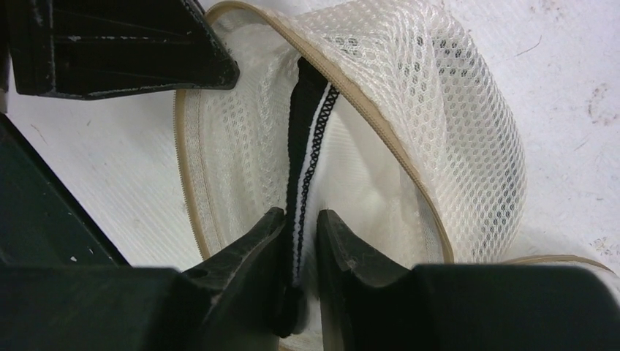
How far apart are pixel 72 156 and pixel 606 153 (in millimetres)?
347

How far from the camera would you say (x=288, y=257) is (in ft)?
0.36

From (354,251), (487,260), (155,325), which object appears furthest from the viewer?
(487,260)

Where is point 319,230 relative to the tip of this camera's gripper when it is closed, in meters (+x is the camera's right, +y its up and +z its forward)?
(0.007, -0.002, -0.032)

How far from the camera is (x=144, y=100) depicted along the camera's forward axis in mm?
209

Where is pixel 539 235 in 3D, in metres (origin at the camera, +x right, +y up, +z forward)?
(0.148, -0.039, 0.201)

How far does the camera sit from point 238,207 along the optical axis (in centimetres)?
17.2

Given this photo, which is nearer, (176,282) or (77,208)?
(176,282)

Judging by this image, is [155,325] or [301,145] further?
[301,145]

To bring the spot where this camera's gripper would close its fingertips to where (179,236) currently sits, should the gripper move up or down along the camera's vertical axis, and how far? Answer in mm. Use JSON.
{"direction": "down", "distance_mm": 24}

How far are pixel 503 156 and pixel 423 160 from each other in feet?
0.22

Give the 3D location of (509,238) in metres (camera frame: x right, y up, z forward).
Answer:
(0.123, -0.038, 0.192)

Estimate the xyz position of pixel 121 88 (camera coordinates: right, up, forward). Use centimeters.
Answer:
(-7.3, 3.4, 12.3)

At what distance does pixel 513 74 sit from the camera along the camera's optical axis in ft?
0.64

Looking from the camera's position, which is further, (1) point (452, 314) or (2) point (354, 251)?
(2) point (354, 251)

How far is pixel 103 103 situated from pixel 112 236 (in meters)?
0.09

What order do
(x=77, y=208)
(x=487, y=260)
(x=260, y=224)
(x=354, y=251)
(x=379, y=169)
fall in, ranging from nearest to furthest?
1. (x=354, y=251)
2. (x=260, y=224)
3. (x=379, y=169)
4. (x=487, y=260)
5. (x=77, y=208)

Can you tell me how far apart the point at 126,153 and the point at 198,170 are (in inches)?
2.89

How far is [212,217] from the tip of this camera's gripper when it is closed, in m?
0.06

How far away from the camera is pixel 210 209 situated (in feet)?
0.58

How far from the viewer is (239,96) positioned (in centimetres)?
16.2

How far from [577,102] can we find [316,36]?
0.595 feet

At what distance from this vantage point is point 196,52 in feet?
0.45

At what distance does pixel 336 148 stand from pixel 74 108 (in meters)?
0.19

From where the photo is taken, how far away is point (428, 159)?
0.14 metres

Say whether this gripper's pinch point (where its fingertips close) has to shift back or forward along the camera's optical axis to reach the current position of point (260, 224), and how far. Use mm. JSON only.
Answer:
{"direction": "back", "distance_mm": 34}

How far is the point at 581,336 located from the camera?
3.0 centimetres
